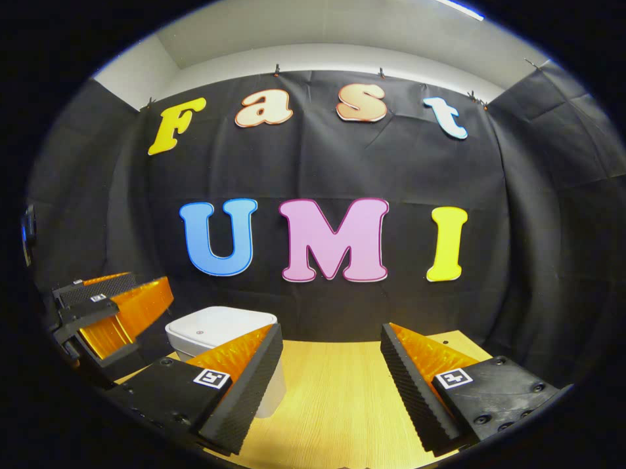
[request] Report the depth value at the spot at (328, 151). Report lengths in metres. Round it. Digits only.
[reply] 0.64
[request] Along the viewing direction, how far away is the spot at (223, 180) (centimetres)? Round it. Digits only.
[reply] 67
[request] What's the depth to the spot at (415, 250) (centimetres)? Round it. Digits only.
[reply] 63
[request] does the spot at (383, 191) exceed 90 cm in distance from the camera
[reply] No
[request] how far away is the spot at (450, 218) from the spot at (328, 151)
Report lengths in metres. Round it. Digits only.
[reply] 0.49
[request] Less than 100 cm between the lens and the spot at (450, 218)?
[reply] Yes
